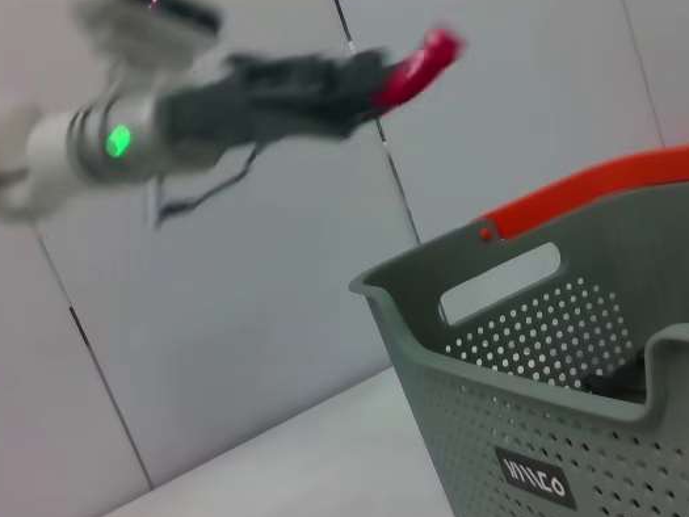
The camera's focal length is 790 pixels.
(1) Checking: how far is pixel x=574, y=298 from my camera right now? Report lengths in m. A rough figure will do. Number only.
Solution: 0.61
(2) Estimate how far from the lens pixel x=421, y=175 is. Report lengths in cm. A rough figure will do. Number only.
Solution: 90
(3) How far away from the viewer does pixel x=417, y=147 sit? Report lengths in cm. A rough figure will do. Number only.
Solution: 89
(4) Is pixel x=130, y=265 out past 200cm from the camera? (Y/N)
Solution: N
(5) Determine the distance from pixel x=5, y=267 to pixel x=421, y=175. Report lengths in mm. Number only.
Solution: 450
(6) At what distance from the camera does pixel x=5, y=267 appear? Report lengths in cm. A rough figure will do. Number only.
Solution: 81
